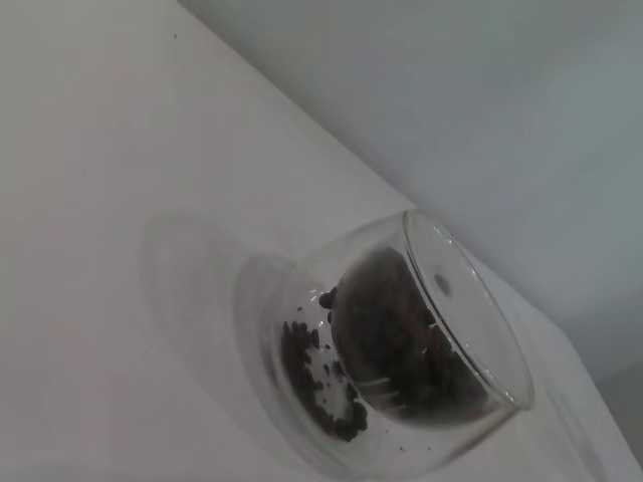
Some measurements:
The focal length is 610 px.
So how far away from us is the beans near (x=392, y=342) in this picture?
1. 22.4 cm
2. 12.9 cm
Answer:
1
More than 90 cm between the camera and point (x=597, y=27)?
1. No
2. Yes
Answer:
1
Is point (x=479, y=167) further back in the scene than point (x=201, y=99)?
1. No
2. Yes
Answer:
2
